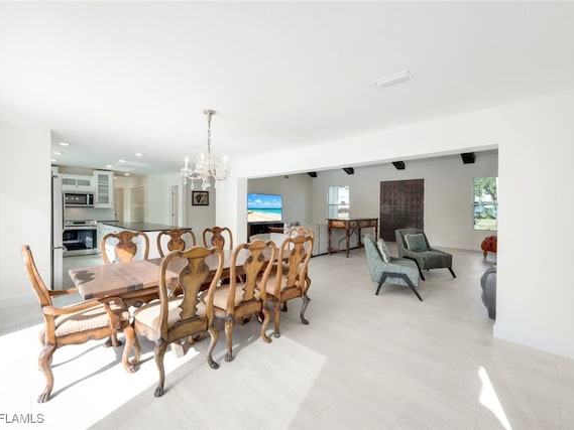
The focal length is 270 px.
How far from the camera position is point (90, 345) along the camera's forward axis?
97.7 inches

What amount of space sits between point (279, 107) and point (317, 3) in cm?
146

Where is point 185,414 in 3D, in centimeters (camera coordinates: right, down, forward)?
(-62, 122, 167)

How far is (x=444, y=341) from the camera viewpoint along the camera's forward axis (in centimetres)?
252

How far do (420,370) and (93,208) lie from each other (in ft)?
27.6

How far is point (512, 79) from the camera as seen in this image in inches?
79.8

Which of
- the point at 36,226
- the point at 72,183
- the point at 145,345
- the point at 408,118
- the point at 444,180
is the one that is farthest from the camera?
the point at 444,180

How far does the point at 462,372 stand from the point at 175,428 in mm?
2060

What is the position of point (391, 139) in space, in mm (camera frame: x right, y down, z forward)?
(1363, -979, 3428)

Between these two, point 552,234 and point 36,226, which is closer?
point 552,234

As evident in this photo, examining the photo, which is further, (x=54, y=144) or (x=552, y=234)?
(x=54, y=144)

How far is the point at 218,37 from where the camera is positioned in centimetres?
162

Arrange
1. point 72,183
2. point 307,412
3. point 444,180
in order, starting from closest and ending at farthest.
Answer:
point 307,412 < point 72,183 < point 444,180

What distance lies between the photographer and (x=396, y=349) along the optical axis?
238 centimetres

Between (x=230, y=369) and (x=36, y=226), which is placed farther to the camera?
(x=36, y=226)

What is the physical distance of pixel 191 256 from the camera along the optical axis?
1795 mm

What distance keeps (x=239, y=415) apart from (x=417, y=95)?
2.82 metres

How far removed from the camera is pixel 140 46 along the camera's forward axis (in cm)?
172

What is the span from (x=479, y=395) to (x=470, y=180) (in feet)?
24.7

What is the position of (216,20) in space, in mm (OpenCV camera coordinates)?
(-380, -1055, 1472)

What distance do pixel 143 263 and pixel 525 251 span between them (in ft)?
12.2

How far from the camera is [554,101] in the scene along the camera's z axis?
228 cm

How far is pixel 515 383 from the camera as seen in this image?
75.0 inches
